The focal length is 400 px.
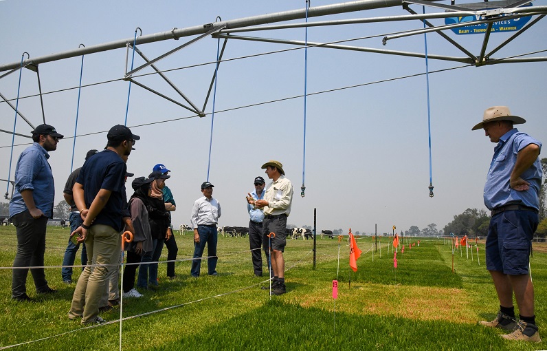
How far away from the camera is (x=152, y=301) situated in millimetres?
5133

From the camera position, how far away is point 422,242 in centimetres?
4384

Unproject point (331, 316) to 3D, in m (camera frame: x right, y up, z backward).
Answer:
(0.60, -1.46, -4.14)

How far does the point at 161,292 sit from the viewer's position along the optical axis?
5895 mm

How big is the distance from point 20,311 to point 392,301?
4.45 metres

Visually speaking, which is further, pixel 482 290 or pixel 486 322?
pixel 482 290

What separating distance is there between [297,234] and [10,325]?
39066 millimetres

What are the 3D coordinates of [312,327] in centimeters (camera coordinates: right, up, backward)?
(35, -139, -366)

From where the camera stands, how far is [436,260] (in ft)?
47.0

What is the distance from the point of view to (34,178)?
4922mm

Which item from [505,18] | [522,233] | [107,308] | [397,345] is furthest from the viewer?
[505,18]

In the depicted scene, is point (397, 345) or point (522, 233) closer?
point (397, 345)

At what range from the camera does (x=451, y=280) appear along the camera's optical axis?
7621mm

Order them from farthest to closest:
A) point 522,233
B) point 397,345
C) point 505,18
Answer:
point 505,18, point 522,233, point 397,345

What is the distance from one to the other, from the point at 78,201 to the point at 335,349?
9.78ft

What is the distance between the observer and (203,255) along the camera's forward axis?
1251 centimetres

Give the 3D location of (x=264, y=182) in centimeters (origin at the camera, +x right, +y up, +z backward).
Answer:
(-19, -15, -842)

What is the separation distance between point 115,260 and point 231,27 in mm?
5426

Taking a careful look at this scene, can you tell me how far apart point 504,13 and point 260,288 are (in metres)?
5.45

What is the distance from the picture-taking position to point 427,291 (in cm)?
628

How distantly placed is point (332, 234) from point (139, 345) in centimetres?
5577

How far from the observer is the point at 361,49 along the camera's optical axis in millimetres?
7609

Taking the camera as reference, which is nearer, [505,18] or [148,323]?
[148,323]
